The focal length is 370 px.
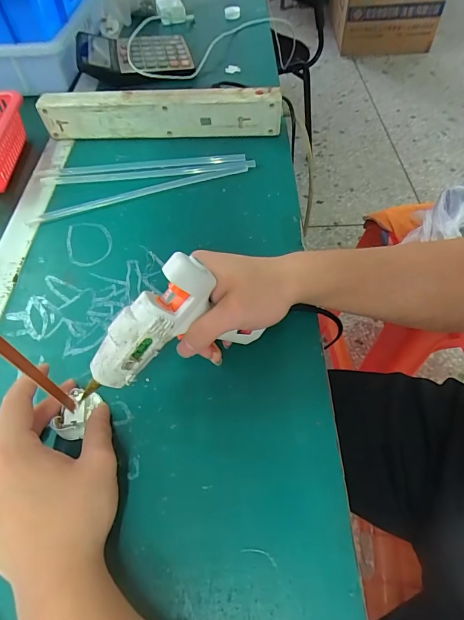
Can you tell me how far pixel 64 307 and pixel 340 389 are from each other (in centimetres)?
34.2

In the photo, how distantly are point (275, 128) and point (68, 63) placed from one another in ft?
1.18

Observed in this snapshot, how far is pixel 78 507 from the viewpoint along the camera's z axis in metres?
0.21

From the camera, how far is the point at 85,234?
1.360 ft

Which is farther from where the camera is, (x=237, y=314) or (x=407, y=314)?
(x=407, y=314)

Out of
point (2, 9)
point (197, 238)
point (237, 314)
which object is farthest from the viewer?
point (2, 9)

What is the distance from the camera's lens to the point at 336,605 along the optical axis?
0.22 meters

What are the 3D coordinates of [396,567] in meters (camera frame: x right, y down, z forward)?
(0.200, 0.313, 0.448)

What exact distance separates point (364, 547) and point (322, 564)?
1.041 ft

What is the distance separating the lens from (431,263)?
1.029 ft

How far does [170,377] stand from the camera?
0.999ft

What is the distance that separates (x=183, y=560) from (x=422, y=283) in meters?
0.28

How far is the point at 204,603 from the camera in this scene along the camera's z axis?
8.80 inches

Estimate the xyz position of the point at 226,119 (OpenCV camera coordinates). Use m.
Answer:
(-0.008, -0.254, 0.490)

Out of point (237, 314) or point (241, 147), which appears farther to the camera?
point (241, 147)

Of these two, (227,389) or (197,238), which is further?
(197,238)

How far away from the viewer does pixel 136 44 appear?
674 mm

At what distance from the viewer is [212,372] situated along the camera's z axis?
30.6 centimetres

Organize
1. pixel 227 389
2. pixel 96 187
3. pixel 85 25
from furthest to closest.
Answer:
pixel 85 25 → pixel 96 187 → pixel 227 389

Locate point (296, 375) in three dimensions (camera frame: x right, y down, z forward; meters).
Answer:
(0.054, 0.055, 0.305)

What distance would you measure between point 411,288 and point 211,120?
0.35m

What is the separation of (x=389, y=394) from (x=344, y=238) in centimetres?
108.3

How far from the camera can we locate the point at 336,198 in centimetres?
160.9
